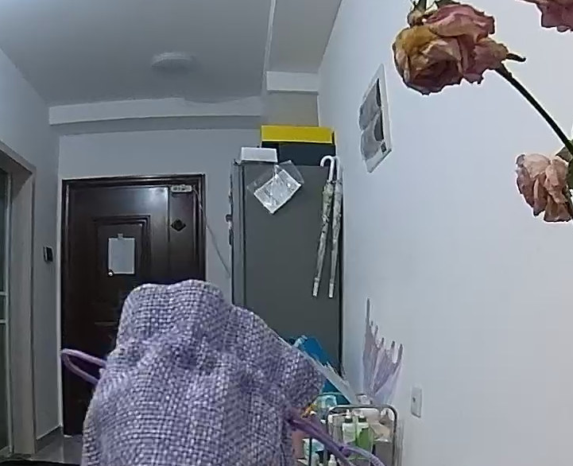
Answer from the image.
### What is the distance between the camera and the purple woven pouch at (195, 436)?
Maybe 0.14 m.

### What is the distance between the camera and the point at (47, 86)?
Maybe 4.12 m.

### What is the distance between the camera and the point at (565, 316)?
Maybe 0.97 m.

